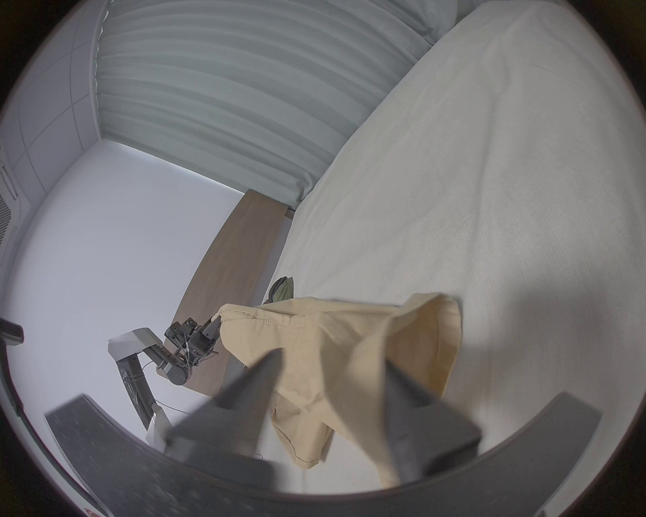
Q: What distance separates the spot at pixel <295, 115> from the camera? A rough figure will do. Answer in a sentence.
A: The z-distance from the camera to the spot at pixel <295, 115> is 35 inches.
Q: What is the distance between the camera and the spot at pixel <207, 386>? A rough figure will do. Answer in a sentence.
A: The spot at pixel <207, 386> lies at roughly 28 inches from the camera.
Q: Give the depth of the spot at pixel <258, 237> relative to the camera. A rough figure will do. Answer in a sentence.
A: Along the camera's viewing axis, the spot at pixel <258, 237> is 50 inches out.
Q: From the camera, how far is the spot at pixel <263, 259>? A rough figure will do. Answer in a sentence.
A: The scene depth at the spot at pixel <263, 259> is 48 inches.
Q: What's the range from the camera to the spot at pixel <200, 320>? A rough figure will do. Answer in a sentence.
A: The spot at pixel <200, 320> is at a depth of 34 inches.
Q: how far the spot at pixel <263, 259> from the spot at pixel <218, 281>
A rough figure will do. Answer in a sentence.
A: The segment joining the spot at pixel <263, 259> and the spot at pixel <218, 281> has a length of 14 inches.
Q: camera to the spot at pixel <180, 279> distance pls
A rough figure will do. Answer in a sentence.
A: In this image, the depth of the spot at pixel <180, 279> is roughly 37 inches.
